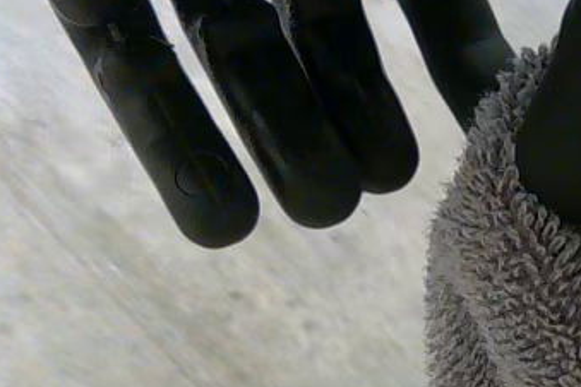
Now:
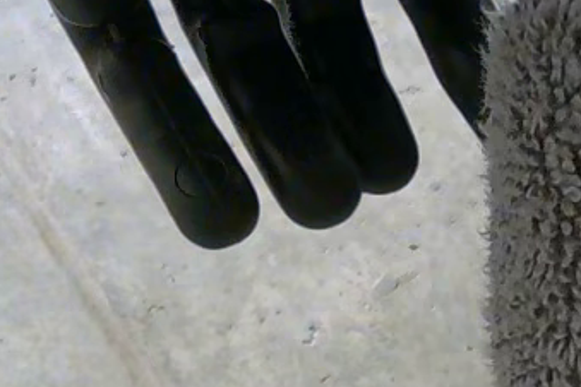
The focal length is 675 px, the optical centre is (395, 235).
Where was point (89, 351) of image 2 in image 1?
out of view
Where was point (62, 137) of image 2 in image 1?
out of view
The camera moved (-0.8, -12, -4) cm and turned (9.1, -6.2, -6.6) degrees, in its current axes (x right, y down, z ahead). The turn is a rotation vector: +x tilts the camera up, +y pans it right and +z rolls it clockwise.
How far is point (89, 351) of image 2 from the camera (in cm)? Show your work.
Match in image 1: out of view, so can't triangulate
Estimated depth ≈ 70.0 cm
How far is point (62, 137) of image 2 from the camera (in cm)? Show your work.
Match in image 1: out of view, so can't triangulate
Estimated depth ≈ 80.5 cm
